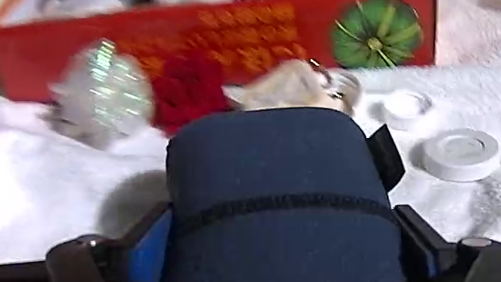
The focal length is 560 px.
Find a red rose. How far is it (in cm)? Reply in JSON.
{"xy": [190, 92], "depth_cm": 34.1}
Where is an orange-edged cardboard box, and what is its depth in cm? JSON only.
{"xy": [380, 22], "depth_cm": 33.8}
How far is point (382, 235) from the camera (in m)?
0.110
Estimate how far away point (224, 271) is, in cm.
10.1
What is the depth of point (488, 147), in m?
0.266
